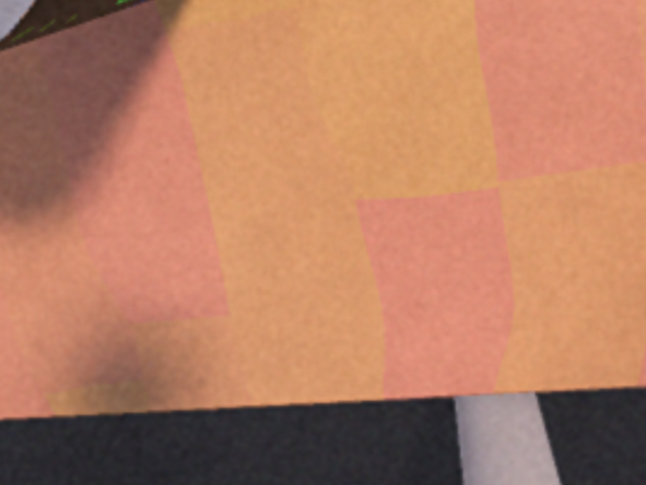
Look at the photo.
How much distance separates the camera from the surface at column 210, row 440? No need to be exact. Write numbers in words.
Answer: One hundred ten centimetres.
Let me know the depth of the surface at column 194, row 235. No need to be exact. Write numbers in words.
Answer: Twenty-five centimetres.
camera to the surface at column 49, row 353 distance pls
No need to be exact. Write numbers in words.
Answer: Twenty-eight centimetres.
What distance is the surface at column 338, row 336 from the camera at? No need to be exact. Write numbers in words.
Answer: Twenty-six centimetres.
